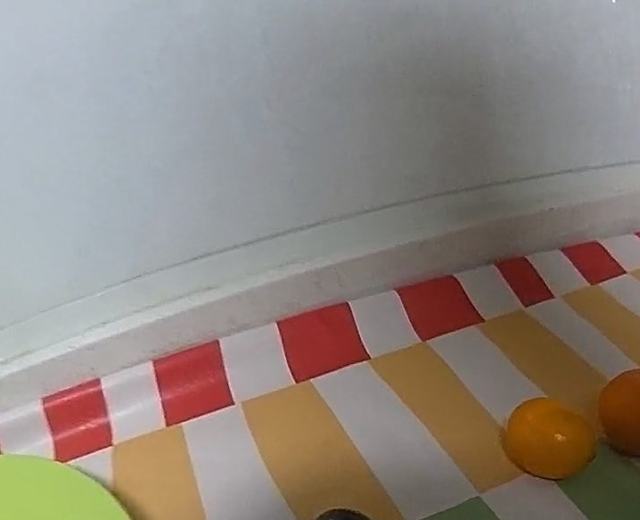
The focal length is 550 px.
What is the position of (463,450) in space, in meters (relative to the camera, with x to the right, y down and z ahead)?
(0.063, 0.079, 0.219)

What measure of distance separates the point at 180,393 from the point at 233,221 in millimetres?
96

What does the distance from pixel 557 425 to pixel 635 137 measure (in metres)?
0.31

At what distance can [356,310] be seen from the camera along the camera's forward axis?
12.29 inches

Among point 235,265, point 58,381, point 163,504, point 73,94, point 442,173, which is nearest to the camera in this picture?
point 163,504

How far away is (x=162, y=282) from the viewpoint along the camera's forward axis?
0.942 feet

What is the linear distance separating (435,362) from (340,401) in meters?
0.06

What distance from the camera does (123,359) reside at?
273 mm

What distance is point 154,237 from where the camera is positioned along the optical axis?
0.28 m

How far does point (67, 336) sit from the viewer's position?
27.1 centimetres

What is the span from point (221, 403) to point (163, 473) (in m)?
0.05

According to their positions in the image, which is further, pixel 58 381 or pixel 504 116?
pixel 504 116

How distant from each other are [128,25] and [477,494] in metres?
0.26

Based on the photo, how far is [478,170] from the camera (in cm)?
34.5

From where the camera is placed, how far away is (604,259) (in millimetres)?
362

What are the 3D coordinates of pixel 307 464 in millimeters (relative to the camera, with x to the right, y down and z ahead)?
(-5, 87, 223)

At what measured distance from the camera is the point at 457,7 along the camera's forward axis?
0.981 feet

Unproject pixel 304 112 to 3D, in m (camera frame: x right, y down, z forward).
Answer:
(-0.008, -0.080, 0.288)

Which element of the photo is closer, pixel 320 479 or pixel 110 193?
pixel 320 479

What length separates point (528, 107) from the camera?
0.34 m

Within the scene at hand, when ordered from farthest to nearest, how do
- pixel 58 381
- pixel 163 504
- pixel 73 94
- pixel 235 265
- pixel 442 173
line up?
pixel 442 173 → pixel 235 265 → pixel 58 381 → pixel 73 94 → pixel 163 504

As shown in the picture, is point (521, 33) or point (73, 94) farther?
point (521, 33)

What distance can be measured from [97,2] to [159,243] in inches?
5.18
